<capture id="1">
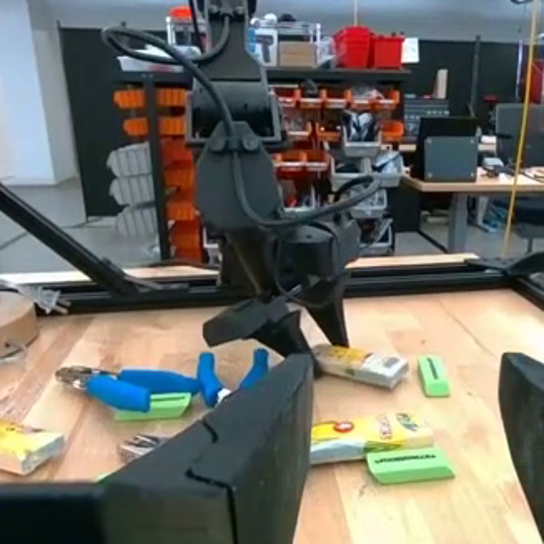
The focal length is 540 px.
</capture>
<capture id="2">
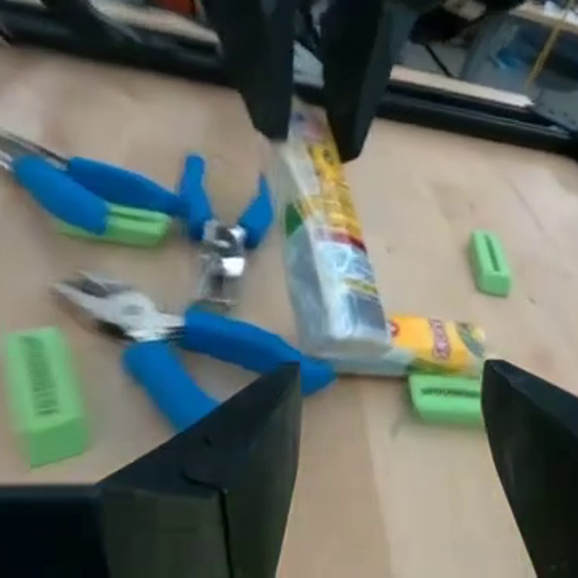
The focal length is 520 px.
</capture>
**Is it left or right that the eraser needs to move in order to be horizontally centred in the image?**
right

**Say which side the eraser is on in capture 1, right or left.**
right

